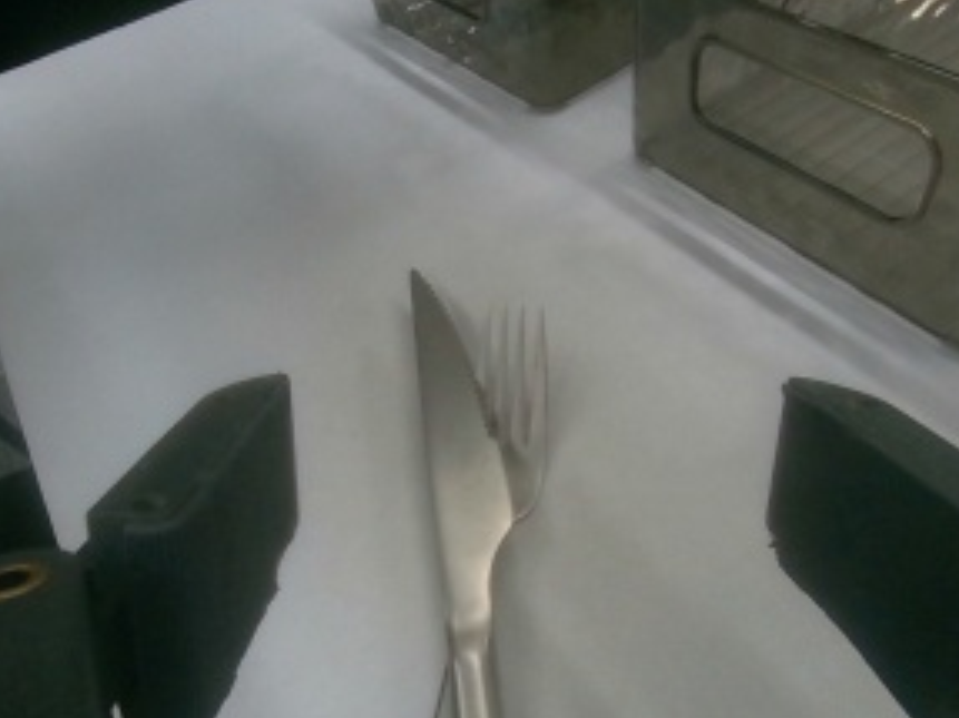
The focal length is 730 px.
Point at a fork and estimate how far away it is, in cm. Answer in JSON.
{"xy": [509, 372], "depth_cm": 23.3}
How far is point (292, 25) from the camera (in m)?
0.409
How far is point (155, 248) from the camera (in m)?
0.302
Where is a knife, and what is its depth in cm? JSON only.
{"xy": [466, 459], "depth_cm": 19.6}
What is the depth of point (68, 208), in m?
0.331
